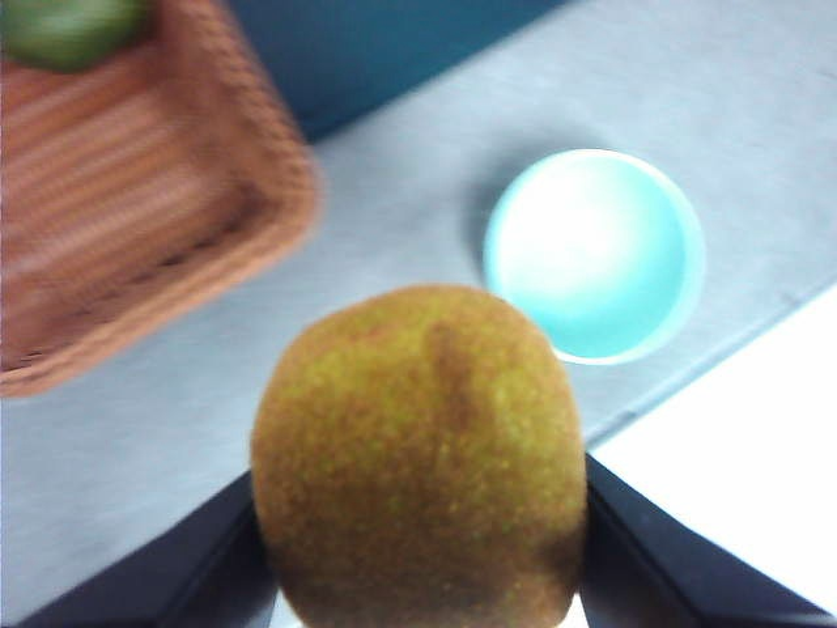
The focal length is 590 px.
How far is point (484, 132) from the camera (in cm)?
38.6
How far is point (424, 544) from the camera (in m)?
0.078
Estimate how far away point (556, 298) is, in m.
0.389
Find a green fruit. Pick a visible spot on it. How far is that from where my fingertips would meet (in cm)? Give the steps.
Where the fingertips would meet: at (433, 457), depth ≈ 12.3 cm
Green fruit: at (420, 487), depth ≈ 7.8 cm
Forward = object depth - fingertip depth = 7.8 - 12.3 = -4.5 cm
Right of the fingertips ≈ -0.2 cm
Down from the fingertips ≈ -0.7 cm
Distance = √(forward² + right² + down²) = √((-4.5)² + (-0.2)² + (-0.7)²) = 4.6 cm
